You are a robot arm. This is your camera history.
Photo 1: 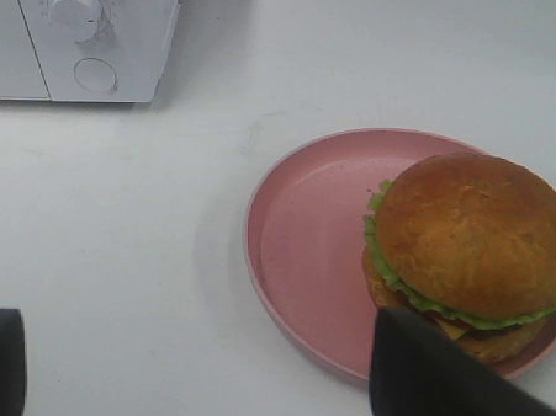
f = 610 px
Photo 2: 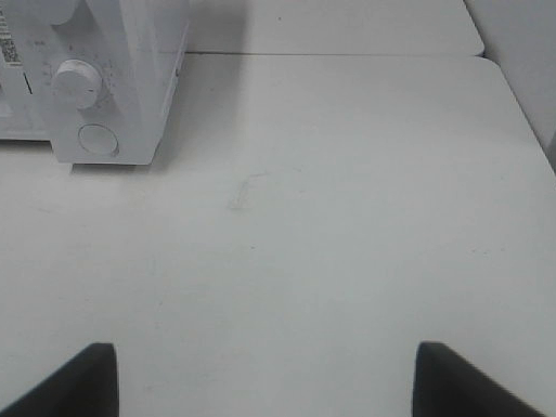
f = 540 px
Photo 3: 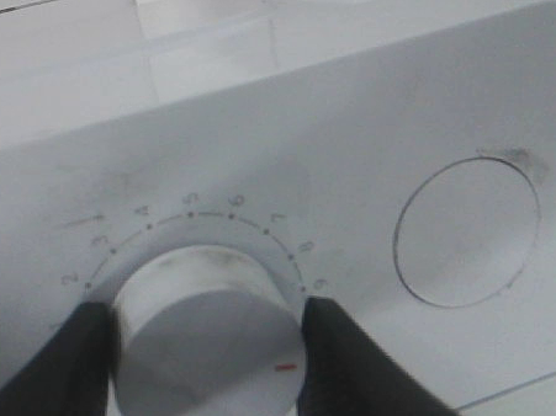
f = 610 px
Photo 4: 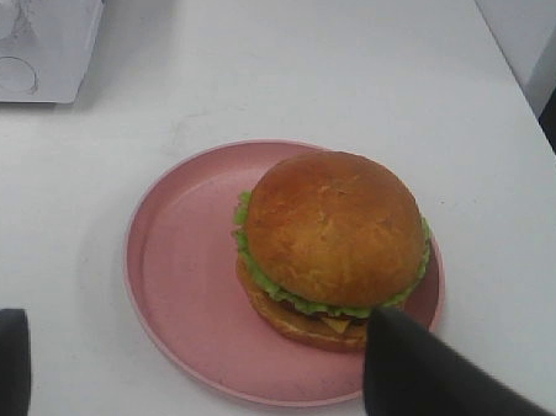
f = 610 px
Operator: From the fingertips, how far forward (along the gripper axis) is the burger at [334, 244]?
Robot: 7.6 inches
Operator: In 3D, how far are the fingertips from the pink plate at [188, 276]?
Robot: 11.9 inches
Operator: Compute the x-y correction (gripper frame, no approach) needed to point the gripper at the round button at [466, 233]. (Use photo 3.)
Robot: right: 2.3 inches, then up: 0.6 inches
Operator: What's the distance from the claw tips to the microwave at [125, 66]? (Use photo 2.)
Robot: 15.4 inches
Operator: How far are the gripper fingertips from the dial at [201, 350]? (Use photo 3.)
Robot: 0.5 inches
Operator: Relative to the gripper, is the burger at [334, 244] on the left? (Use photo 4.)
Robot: no
